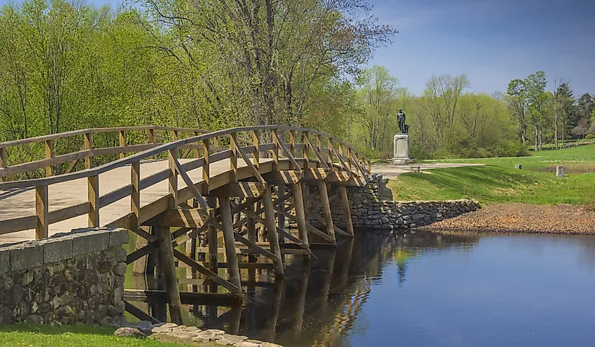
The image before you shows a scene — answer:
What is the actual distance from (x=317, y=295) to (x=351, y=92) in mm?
22583

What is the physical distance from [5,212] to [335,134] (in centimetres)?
2844

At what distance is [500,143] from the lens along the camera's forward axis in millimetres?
66812

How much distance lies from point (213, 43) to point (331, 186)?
7.60 meters

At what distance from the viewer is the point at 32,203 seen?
41.3 ft

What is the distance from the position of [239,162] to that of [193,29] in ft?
41.5

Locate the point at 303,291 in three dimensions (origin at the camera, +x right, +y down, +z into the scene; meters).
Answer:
(0.16, 2.95, 17.20)

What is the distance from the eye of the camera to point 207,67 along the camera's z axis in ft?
90.8

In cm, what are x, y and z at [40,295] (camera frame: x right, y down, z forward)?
(-308, 146, 823)

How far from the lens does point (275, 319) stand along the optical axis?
14.3 meters

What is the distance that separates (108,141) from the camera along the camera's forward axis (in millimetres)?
35719

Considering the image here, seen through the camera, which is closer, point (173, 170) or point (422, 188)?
point (173, 170)

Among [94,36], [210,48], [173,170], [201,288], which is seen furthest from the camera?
[94,36]

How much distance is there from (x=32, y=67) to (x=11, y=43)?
1.35 m

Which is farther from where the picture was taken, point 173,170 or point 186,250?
point 186,250

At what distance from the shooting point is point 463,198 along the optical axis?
3234cm

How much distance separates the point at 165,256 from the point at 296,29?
16.6 metres

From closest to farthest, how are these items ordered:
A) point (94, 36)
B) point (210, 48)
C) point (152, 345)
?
point (152, 345), point (210, 48), point (94, 36)

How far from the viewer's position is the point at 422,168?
3962cm

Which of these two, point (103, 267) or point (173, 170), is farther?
point (173, 170)

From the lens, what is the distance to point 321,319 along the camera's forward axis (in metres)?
14.4

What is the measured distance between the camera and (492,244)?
24.4 m

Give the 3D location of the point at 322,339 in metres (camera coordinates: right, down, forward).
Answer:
(0.47, 3.07, 12.68)
